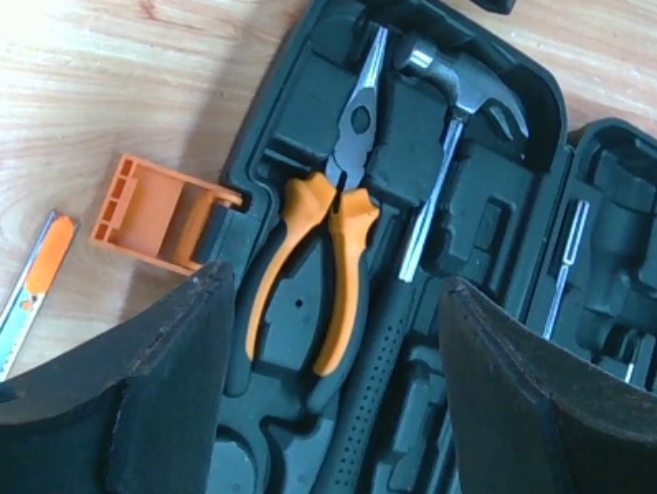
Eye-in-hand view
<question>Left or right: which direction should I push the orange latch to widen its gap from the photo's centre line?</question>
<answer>Left.</answer>
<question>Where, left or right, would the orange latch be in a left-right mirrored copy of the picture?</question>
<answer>Right.</answer>
